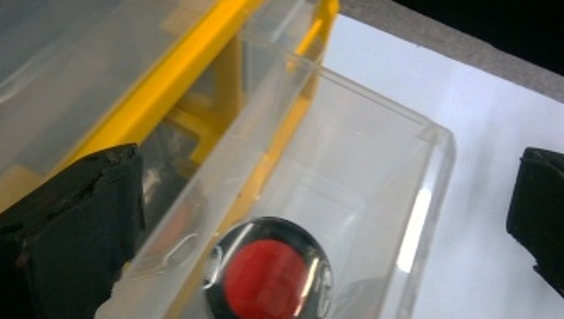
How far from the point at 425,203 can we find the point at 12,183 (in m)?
0.12

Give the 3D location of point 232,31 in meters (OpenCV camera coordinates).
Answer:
(-0.019, -0.050, 0.143)

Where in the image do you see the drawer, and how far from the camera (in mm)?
(355, 171), 186 mm

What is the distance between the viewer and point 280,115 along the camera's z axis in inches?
6.74

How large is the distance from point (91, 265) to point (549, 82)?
1646 millimetres

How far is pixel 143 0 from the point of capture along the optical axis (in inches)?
4.02

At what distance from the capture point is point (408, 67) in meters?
0.43

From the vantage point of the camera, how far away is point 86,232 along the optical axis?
0.07m

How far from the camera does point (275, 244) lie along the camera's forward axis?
0.602 feet

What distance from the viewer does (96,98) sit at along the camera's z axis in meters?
0.10

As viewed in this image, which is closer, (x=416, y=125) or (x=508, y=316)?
(x=416, y=125)

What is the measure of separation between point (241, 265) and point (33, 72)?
123mm

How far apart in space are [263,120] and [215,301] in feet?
0.28

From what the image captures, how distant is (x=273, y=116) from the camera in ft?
0.54

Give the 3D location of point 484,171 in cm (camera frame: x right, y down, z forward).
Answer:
(20.6, 1.2, 37.0)

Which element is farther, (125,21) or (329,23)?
(329,23)

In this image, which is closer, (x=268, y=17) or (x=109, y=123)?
(x=109, y=123)

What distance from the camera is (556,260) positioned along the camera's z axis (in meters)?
0.08
